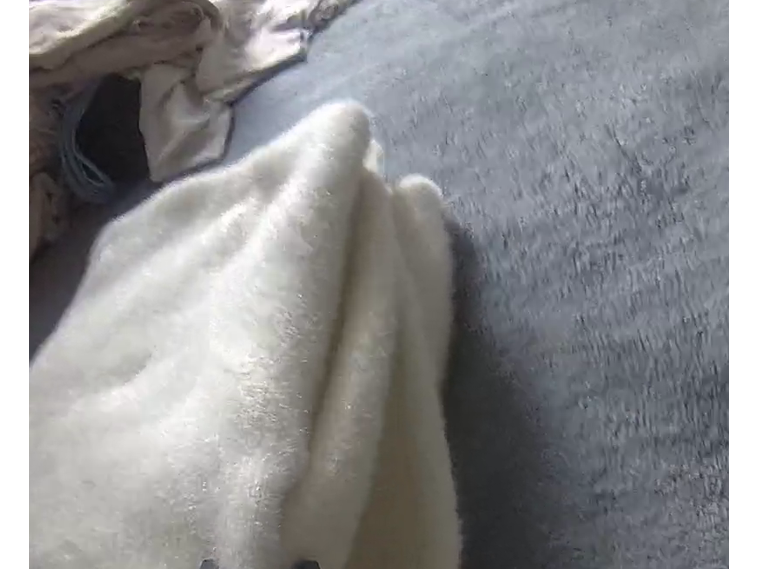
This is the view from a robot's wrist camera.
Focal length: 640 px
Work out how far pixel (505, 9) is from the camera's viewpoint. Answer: 447 mm
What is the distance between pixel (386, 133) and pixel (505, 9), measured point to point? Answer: 153 mm
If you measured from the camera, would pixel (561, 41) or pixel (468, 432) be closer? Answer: pixel (468, 432)
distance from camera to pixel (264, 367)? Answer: 177 mm
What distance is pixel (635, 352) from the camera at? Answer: 230 mm
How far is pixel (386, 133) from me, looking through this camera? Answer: 400 mm
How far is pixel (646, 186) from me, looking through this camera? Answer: 281 mm
